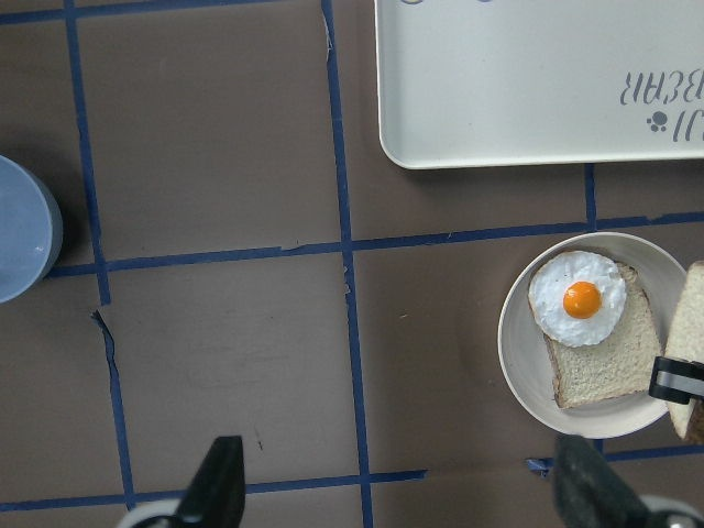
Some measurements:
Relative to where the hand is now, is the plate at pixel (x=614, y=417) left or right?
Right, that's it.

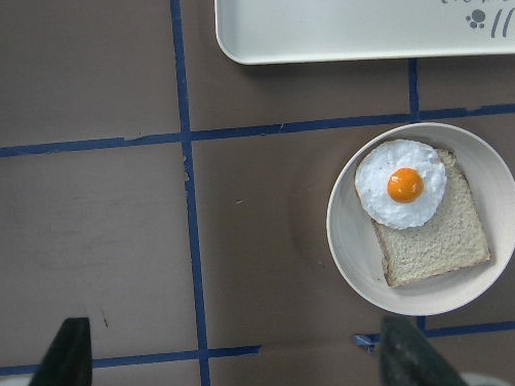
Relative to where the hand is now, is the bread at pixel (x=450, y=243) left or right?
Right, that's it.

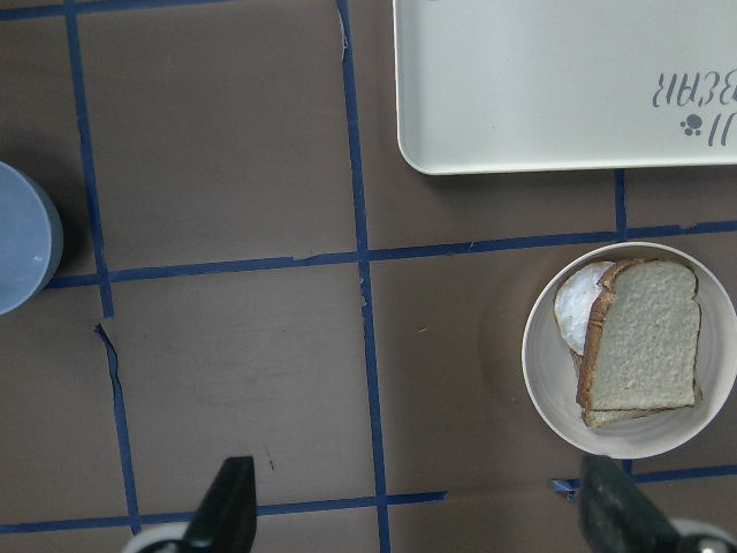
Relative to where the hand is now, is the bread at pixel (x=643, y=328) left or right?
Right, that's it.

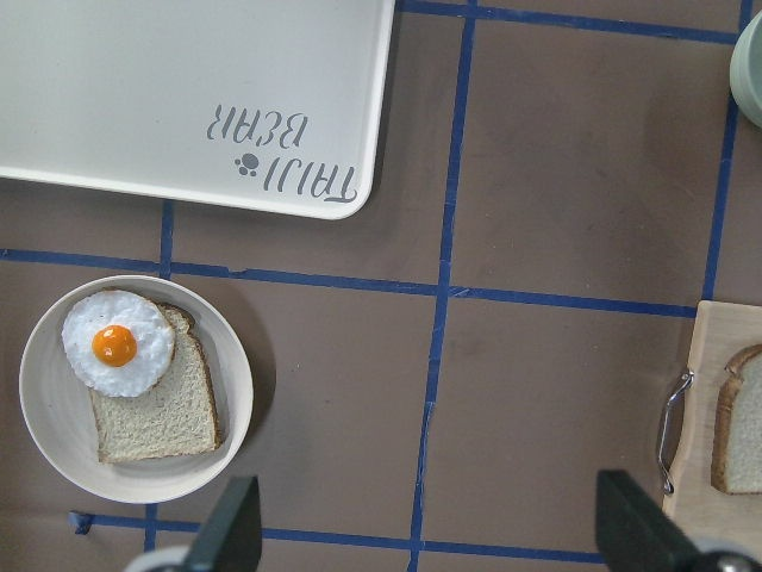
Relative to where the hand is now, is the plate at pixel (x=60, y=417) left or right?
Left, that's it.

